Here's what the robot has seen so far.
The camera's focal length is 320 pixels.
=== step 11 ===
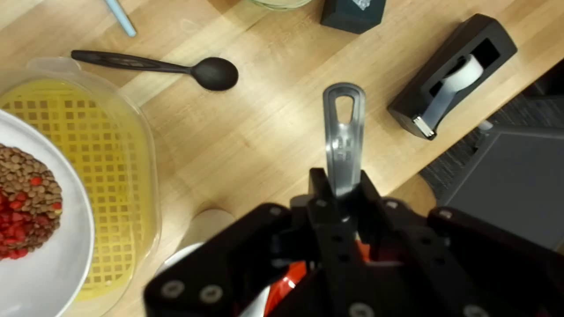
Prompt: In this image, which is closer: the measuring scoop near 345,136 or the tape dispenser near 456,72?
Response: the measuring scoop

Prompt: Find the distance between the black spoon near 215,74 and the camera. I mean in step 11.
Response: 33.2 centimetres

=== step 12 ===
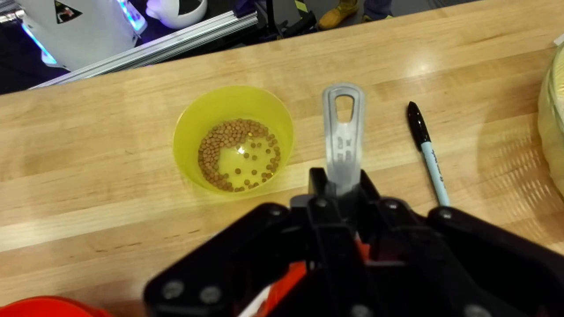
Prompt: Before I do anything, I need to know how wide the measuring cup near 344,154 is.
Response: 1.7 centimetres

